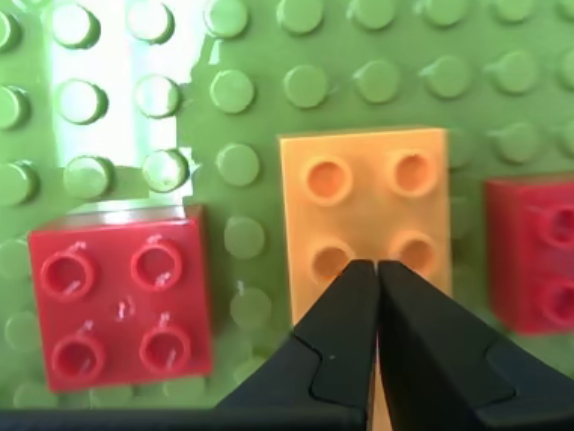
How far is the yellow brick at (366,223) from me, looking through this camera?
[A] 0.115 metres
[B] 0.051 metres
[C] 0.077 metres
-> A
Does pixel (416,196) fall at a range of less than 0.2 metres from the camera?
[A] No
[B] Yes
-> B
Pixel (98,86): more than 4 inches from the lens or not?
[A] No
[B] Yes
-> B
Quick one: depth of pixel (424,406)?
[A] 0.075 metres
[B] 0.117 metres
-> A
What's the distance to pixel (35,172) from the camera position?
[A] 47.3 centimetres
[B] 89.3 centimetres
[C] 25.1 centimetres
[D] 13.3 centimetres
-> D
